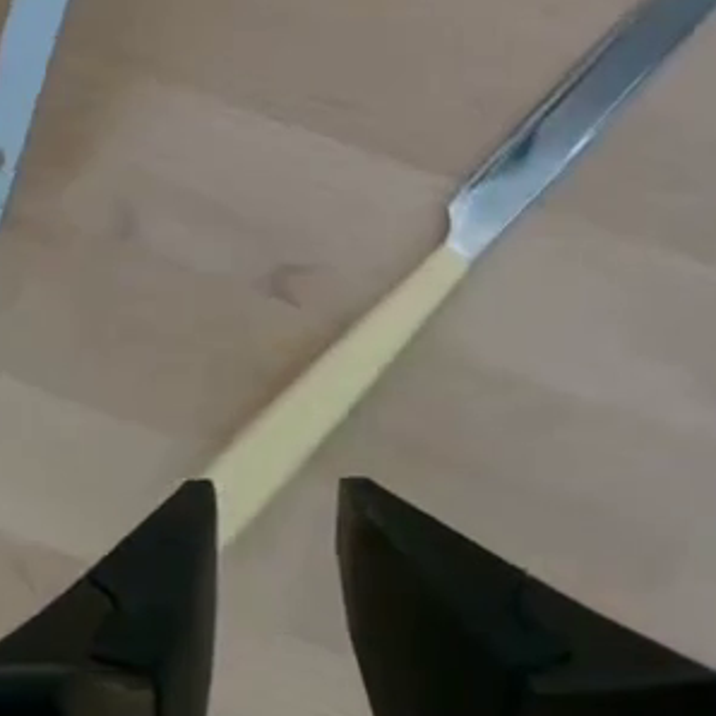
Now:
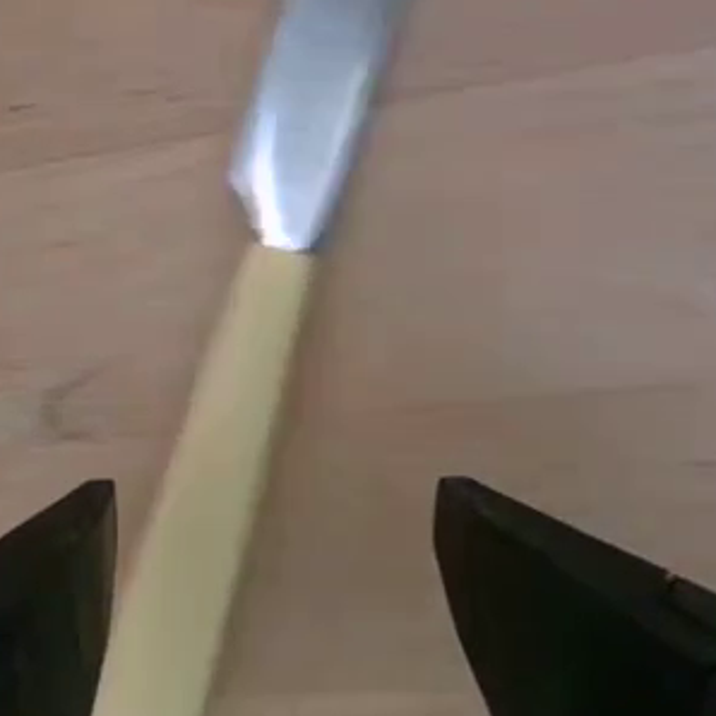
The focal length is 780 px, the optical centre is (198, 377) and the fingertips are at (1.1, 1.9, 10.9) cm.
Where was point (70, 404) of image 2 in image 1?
[292, 280]
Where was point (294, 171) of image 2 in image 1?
[482, 218]
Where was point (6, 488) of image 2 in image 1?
[229, 308]
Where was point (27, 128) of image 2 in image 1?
[351, 119]
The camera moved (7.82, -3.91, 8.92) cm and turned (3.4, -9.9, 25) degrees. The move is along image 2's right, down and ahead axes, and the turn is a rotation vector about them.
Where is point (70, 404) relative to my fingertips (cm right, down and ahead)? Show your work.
Same point in image 1: (292, 280)
Lens distortion: small
Without the rotation = (292, 280) rotated by (-3.4, 9.9, -25) degrees = (386, 262)
Disparity in x = 386 - 70 = 316 px
Pixels from centre = 386 - 198 = 188 px
Depth = (focal length * move right - pixels from centre * move ahead) / disparity = (780 * 7.82 - 188 * 8.92) / 316 = (6099.6 - 1676.96) / 316 = 4422.64 / 316 = 14.0 cm
Right of the camera = (x - centre x) * depth / focal length = (70 - 198) * 14.0 / 780 = -2.3 cm
Down from the camera = (y - centre y) * depth / focal length = (404 - 377) * 14.0 / 780 = 0.5 cm
Offset = (right, down, depth) - fingertips = (-2.3, 0.5, 14.0) - (1.1, 1.9, 10.9) = (-3.4, -1.4, 3.1) cm
Would the fingertips close on that exact spot? no
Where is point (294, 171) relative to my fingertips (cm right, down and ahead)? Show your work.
Same point in image 1: (482, 218)
Lens distortion: small
Without the rotation = (482, 218) rotated by (-3.4, 9.9, -25) degrees = (543, 114)
Disparity in x = 543 - 294 = 249 px
Pixels from centre = 543 - 198 = 345 px
Depth = (focal length * move right - pixels from centre * move ahead) / disparity = (780 * 7.82 - 345 * 8.92) / 249 = (6099.6 - 3077.4) / 249 = 3022.2 / 249 = 12.1 cm
Right of the camera = (x - centre x) * depth / focal length = (294 - 198) * 12.1 / 780 = 1.5 cm
Down from the camera = (y - centre y) * depth / focal length = (171 - 377) * 12.1 / 780 = -3.2 cm
Offset = (right, down, depth) - fingertips = (1.5, -3.2, 12.1) - (1.1, 1.9, 10.9) = (0.4, -5.1, 1.2) cm
Would the fingertips close on that exact spot? no
